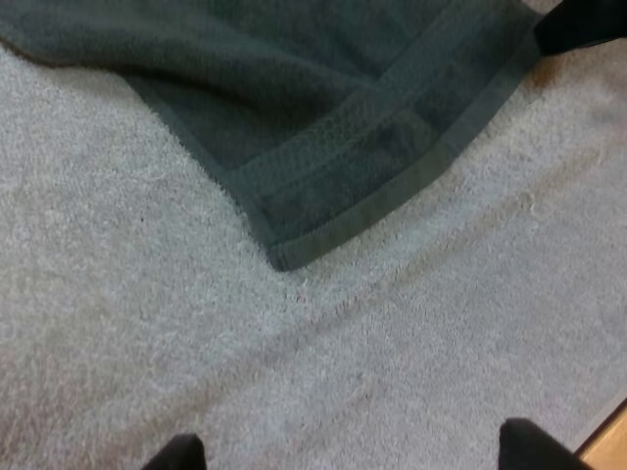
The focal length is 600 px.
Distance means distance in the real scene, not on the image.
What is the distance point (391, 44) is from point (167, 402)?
26.4cm

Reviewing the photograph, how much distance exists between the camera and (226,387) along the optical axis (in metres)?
0.32

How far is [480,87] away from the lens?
0.41m

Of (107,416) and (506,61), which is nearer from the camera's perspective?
(107,416)

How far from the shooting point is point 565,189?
42.0 centimetres

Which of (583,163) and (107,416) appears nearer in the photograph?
(107,416)

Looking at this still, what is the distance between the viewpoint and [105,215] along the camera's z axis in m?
0.33

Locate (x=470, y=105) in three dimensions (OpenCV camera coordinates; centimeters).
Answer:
(9.8, -9.6, 40.9)

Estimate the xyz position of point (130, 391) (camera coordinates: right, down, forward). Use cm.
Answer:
(-10.1, 7.6, 31.1)

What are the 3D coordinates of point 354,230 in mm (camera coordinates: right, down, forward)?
(17, -9, 366)

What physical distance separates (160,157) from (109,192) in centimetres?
3.5

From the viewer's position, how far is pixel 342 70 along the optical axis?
0.38 m

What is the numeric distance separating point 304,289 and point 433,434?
114mm

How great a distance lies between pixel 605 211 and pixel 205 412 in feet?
1.00

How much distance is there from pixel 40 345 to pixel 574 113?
380 millimetres

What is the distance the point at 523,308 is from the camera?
0.39 metres

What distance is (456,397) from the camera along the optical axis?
361 mm

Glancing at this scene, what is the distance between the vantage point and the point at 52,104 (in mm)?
334

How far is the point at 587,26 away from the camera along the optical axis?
0.41 meters

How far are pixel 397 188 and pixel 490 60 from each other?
0.12 m
